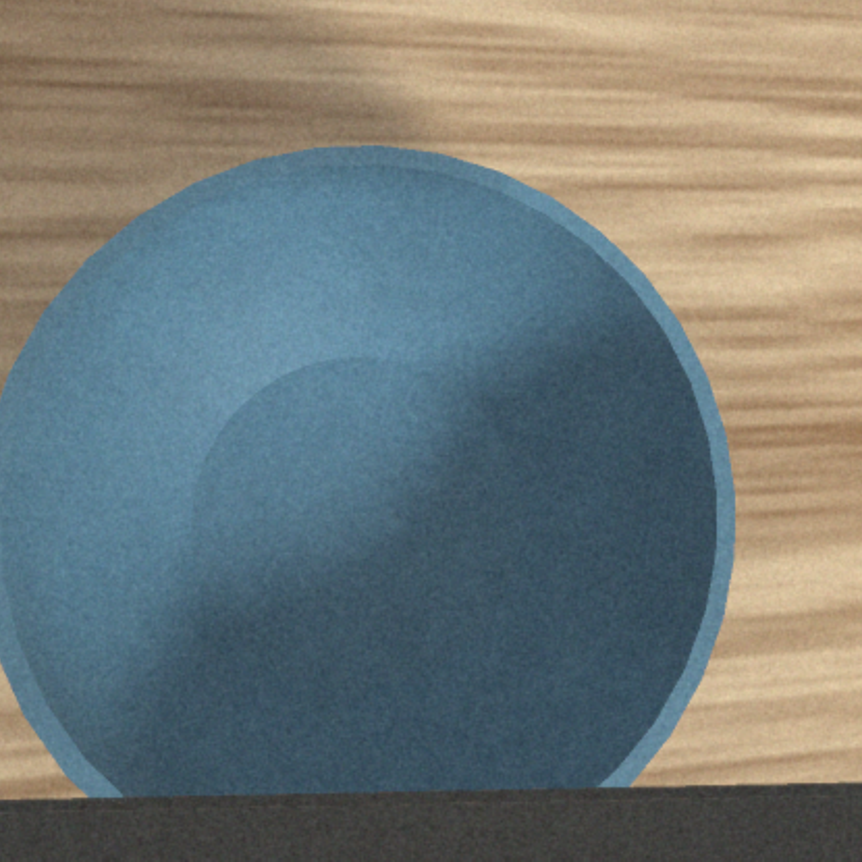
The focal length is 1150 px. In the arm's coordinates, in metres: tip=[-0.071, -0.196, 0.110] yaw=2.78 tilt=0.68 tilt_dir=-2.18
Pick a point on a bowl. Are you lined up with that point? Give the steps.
Bowl: at (356, 493)
Spot straight below the gripper: (358, 559)
Gap right in the picture ≈ 0.000 m
Gap up in the picture ≈ 0.012 m
Picture right, in the arm's axes = (cos(yaw), sin(yaw)) = (cos(2.78), sin(2.78)) = (-0.935, 0.354)
Picture up, in the arm's axes = (-sin(yaw), cos(yaw)) = (-0.354, -0.935)
Move = gap right × picture right + gap up × picture up = 0.000 × (-0.935, 0.354) + 0.012 × (-0.354, -0.935) = (-0.004, -0.011) m
New position = tip + move = (-0.071, -0.196) + (-0.004, -0.011) = (-0.075, -0.207) m
Length of the move = √((-0.004)² + (-0.011)²) = 0.012 m
Lined up (within 0.02 m)? 0.012 < 0.02, so yes
